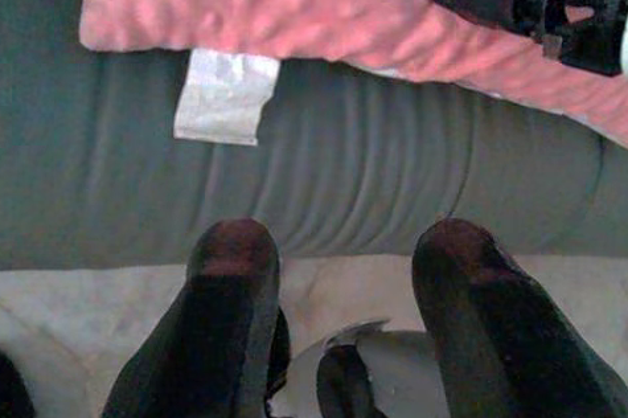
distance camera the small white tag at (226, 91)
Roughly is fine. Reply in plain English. From where the picture was taken, the small white tag at (226, 91) is about 27 cm away.
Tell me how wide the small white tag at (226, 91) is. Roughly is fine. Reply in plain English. The true width of the small white tag at (226, 91) is 4 cm.
